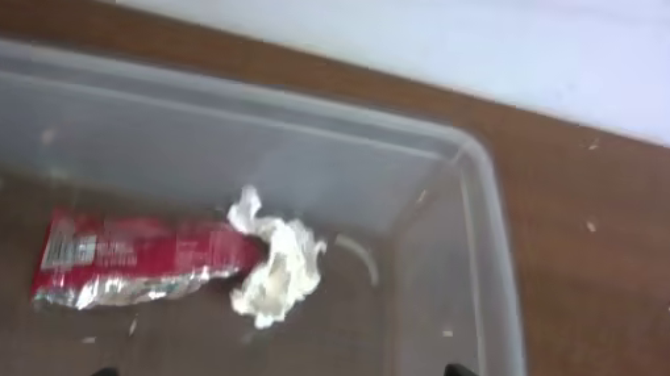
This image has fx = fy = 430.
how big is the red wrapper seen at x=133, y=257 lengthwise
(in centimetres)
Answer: about 10.8 centimetres
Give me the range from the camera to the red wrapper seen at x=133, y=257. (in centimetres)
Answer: about 23.9 centimetres
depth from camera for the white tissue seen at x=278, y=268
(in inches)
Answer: about 9.6 inches
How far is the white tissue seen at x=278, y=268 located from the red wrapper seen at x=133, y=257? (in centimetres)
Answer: about 8.2 centimetres
